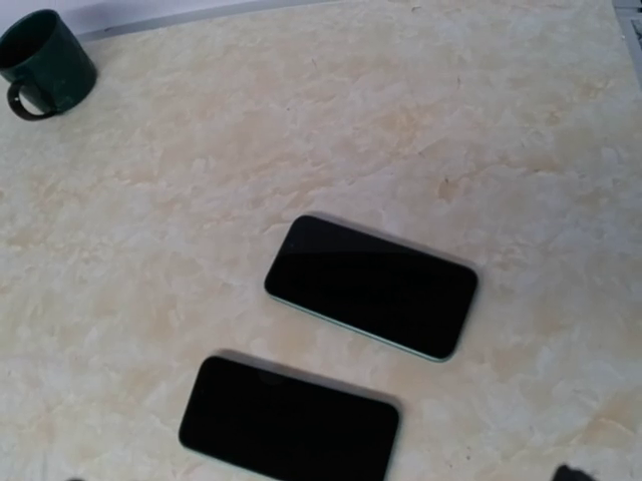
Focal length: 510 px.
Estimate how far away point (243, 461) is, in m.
0.327
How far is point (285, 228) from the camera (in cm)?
40.7
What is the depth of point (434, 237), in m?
0.377
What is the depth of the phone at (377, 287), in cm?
37.5
